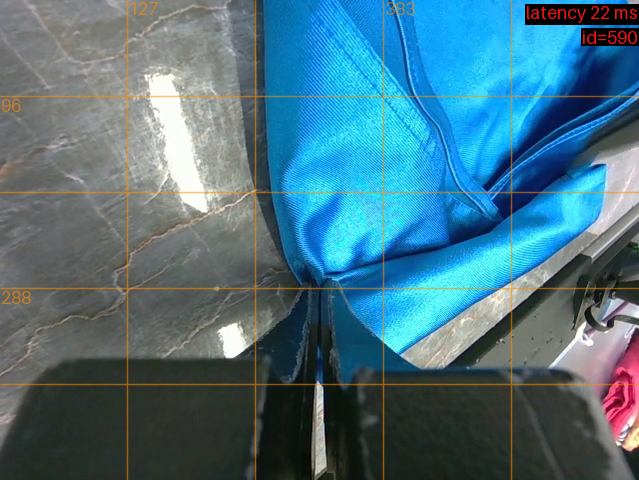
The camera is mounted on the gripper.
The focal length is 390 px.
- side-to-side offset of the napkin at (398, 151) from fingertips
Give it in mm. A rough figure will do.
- Right 30 mm.
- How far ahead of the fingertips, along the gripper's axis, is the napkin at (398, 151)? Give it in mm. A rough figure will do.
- 44 mm.
